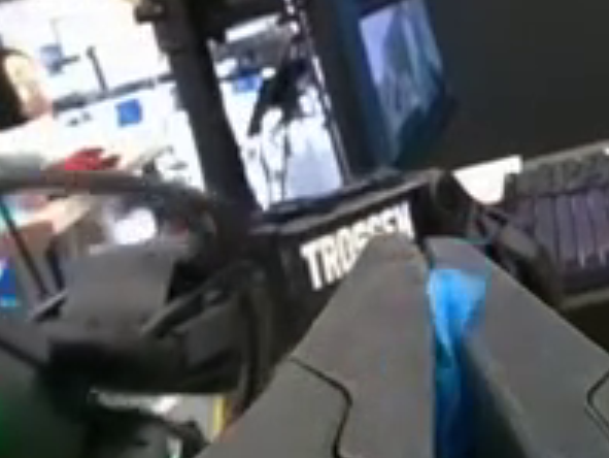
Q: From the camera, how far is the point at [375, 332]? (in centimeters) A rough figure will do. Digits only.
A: 8
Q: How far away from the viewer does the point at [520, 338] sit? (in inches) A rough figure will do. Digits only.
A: 3
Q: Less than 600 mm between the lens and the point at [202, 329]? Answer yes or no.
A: Yes.
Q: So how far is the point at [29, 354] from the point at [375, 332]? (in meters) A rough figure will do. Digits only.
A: 0.25
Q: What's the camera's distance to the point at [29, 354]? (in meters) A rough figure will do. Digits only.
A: 0.31
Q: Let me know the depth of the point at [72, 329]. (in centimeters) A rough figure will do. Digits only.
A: 33
